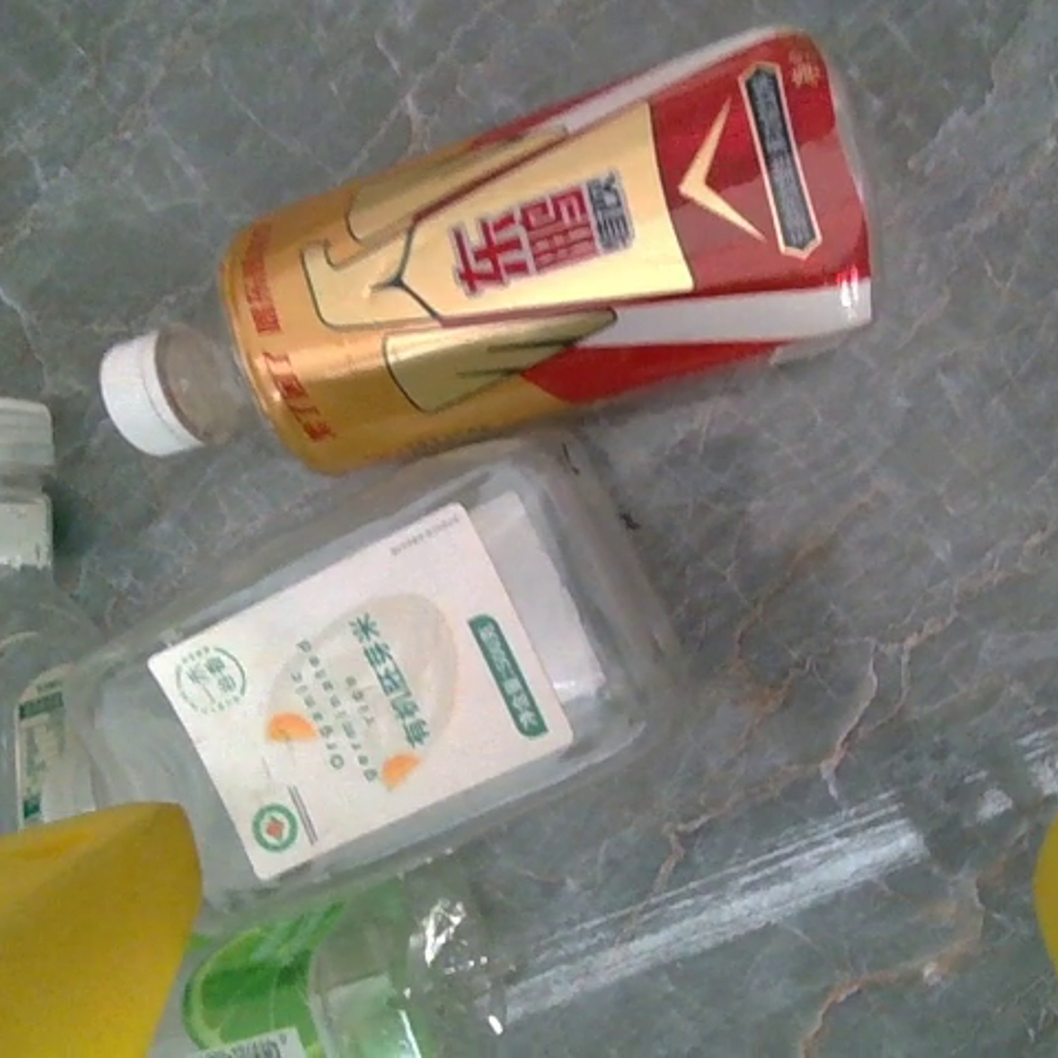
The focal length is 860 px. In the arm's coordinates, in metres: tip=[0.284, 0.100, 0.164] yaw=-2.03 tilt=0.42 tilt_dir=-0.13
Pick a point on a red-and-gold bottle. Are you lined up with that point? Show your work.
Red-and-gold bottle: pixel (543, 252)
Going straight down, the gripper lands at: (692, 614)
Gap right in the picture ≈ -0.028 m
Gap up in the picture ≈ 0.086 m
Picture right, in the arm's axes = (cos(yaw), sin(yaw)) = (cos(-2.03), sin(-2.03)) = (-0.443, -0.896)
Picture up, in the arm's axes = (-sin(yaw), cos(yaw)) = (0.896, -0.443)
Move = gap right × picture right + gap up × picture up = -0.028 × (-0.443, -0.896) + 0.086 × (0.896, -0.443) = (0.089, -0.013) m
Goal = tip + move = (0.284, 0.100) + (0.089, -0.013) = (0.373, 0.087) m
Distance to move = √(0.089² + (-0.013)²) = 0.090 m
Lined up (within 0.02 m)? 0.090 ≥ 0.02, so no
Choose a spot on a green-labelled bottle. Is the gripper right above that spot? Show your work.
Green-labelled bottle: pixel (265, 995)
Going straight down, the gripper lands at: (692, 614)
Gap right in the picture ≈ -0.099 m
Gap up in the picture ≈ -0.085 m
Picture right, in the arm's axes = (cos(yaw), sin(yaw)) = (cos(-2.03), sin(-2.03)) = (-0.443, -0.896)
Picture up, in the arm's axes = (-sin(yaw), cos(yaw)) = (0.896, -0.443)
Move = gap right × picture right + gap up × picture up = -0.099 × (-0.443, -0.896) + (-0.085) × (0.896, -0.443) = (-0.032, 0.126) m
Goal = tip + move = (0.284, 0.100) + (-0.032, 0.126) = (0.252, 0.226) m
Distance to move = √((-0.032)² + 0.126²) = 0.130 m
Lined up (within 0.02 m)? 0.130 ≥ 0.02, so no
